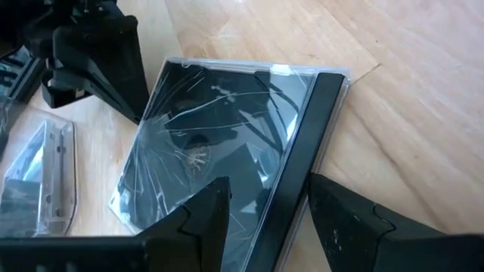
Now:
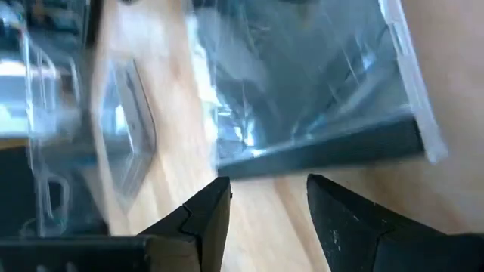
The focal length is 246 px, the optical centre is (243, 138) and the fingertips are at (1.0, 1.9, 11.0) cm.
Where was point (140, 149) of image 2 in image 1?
[47, 227]
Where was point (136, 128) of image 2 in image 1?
[51, 201]
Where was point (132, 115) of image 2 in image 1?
[52, 186]
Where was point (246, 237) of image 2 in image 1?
out of view
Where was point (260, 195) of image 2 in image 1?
out of view
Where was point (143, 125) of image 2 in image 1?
[62, 199]
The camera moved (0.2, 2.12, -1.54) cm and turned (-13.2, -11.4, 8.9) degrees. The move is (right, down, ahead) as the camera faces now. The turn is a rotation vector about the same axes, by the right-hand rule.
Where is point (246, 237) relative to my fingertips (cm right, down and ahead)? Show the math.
Match in image 1: out of view, so can't triangulate
Estimated depth: about 15.6 cm
Right of the camera = (x - centre x) * depth / focal length = (246 - 243) * 15.6 / 246 = 0.2 cm
Down from the camera = (y - centre y) * depth / focal length = (237 - 138) * 15.6 / 246 = 6.3 cm
Offset = (right, down, depth) - fingertips = (0.2, 6.3, 15.6) - (1.0, 1.9, 11.0) = (-0.8, 4.4, 4.6) cm
Between the fingers? no
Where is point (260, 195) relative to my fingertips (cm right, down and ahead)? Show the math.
Match in image 1: out of view, so can't triangulate
Estimated depth: about 14.4 cm
Right of the camera = (x - centre x) * depth / focal length = (260 - 243) * 14.4 / 246 = 1.0 cm
Down from the camera = (y - centre y) * depth / focal length = (195 - 138) * 14.4 / 246 = 3.3 cm
Offset = (right, down, depth) - fingertips = (1.0, 3.3, 14.4) - (1.0, 1.9, 11.0) = (0.0, 1.4, 3.4) cm
Between the fingers? no
